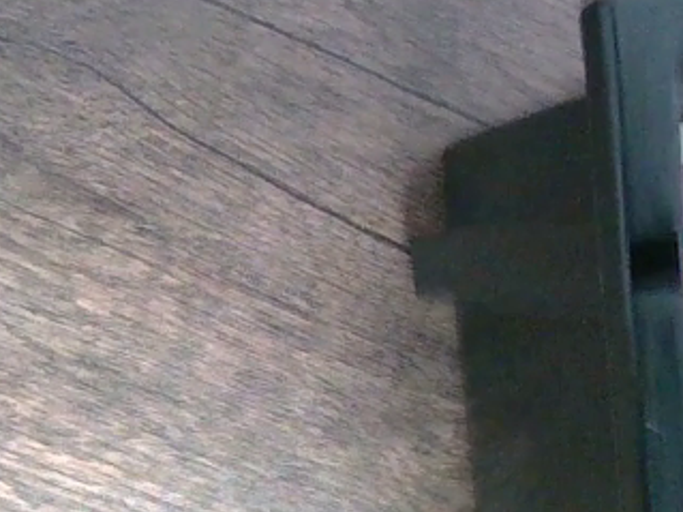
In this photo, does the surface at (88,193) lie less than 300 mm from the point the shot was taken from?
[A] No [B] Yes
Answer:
B
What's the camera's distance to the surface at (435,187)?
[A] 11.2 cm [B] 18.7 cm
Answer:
B
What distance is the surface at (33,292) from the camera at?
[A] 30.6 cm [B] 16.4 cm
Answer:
B
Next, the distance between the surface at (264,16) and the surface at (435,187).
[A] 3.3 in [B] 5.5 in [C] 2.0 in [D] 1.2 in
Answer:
C
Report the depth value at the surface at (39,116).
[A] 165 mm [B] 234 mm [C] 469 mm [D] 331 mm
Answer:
A
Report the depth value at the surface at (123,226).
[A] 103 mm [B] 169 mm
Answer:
B
